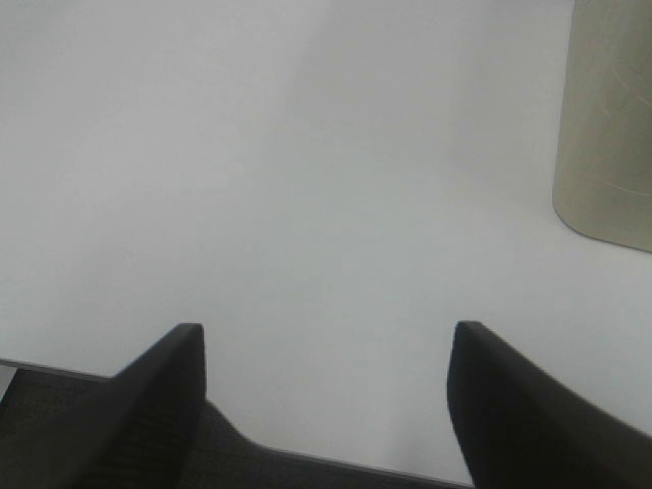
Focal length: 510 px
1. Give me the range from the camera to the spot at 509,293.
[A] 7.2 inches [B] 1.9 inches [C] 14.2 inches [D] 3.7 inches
C
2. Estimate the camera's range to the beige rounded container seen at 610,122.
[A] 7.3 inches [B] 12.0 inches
B
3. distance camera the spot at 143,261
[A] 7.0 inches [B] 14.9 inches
B
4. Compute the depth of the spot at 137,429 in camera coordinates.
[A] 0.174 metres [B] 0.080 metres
B
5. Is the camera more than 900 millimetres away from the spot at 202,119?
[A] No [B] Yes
A
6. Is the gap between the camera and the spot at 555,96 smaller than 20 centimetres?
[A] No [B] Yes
A
